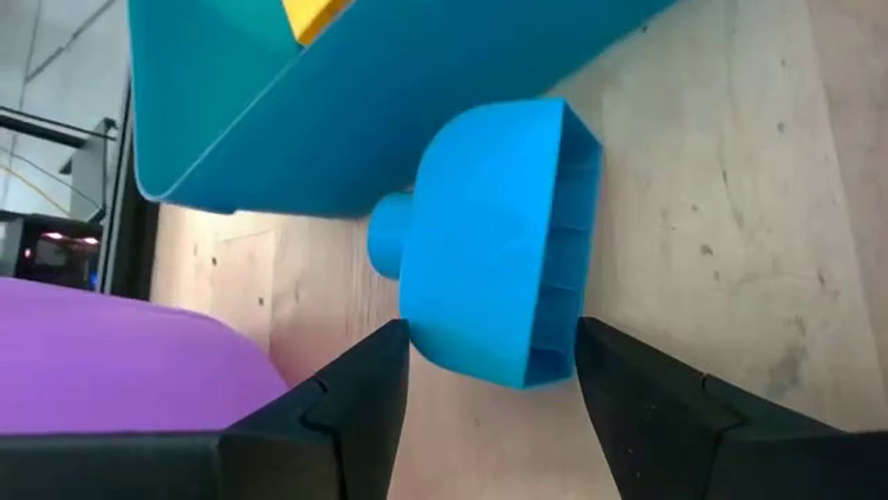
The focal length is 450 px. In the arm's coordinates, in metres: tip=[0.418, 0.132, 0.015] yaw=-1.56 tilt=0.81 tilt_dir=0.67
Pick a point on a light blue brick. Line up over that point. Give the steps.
Light blue brick: at (500, 239)
Going straight down, the gripper lands at: (489, 333)
Error right in the picture ≈ 0.010 m
Error up in the picture ≈ 0.018 m
Picture right, in the arm's axes = (cos(yaw), sin(yaw)) = (cos(-1.56), sin(-1.56)) = (0.011, -1.000)
Picture up, in the arm's axes = (-sin(yaw), cos(yaw)) = (1.000, 0.011)
Move = error right · picture right + error up · picture up = 0.010 · (0.011, -1.000) + 0.018 · (1.000, 0.011) = (0.018, -0.010) m
Goal = tip + move = (0.418, 0.132) + (0.018, -0.010) = (0.436, 0.122) m
Length of the move = √(0.018² + (-0.010)²) = 0.021 m
Lined up already (within 0.02 m)? 0.021 ≥ 0.02, so no
